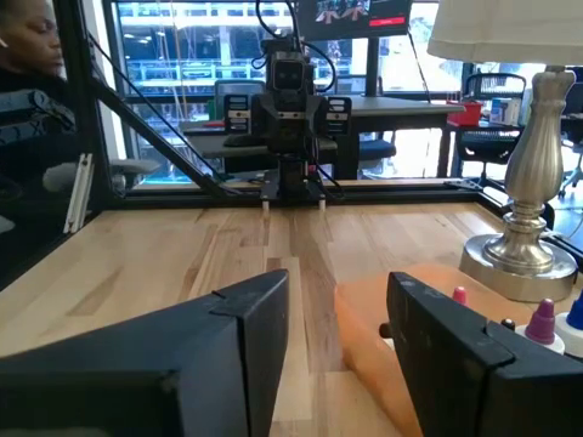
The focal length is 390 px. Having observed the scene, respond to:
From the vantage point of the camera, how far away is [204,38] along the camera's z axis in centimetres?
318.8

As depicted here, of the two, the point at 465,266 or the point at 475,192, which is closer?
the point at 465,266

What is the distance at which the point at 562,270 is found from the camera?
16.76 inches

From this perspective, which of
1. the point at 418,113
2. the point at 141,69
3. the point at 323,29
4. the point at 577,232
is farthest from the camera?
the point at 141,69

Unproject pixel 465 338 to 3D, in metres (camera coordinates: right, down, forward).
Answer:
(0.030, 0.021, 0.066)

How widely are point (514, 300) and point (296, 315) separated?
9.52 inches

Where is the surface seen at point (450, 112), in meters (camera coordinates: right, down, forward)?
(0.460, -0.308, 1.119)

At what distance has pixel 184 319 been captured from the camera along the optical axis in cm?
6.3

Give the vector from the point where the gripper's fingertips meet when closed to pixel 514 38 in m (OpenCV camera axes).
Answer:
(0.161, -0.161, 0.193)

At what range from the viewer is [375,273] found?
0.495 meters

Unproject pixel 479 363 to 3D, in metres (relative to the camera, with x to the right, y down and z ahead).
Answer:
(0.029, 0.023, 0.060)

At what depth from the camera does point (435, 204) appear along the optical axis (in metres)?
0.739

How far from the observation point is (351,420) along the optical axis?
0.286 meters

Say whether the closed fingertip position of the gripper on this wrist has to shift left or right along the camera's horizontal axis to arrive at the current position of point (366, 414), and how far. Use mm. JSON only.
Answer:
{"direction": "right", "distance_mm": 41}

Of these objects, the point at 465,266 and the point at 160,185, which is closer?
the point at 465,266

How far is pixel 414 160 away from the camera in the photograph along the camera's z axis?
11.181 ft

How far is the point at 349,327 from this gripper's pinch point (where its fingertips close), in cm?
23.1

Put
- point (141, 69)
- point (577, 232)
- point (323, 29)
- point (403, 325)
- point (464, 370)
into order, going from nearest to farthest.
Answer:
point (464, 370)
point (403, 325)
point (323, 29)
point (577, 232)
point (141, 69)

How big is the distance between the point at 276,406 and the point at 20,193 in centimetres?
72.3

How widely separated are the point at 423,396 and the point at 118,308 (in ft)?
1.364

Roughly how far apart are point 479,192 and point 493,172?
9.799 ft

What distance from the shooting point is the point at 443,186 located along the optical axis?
2.613 ft

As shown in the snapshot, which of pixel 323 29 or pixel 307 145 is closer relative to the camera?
pixel 307 145

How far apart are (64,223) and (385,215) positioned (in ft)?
1.776

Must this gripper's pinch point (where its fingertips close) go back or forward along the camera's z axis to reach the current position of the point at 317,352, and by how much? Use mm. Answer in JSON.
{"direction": "forward", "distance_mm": 249}

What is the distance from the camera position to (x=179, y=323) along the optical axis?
0.061 metres

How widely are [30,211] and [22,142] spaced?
132mm
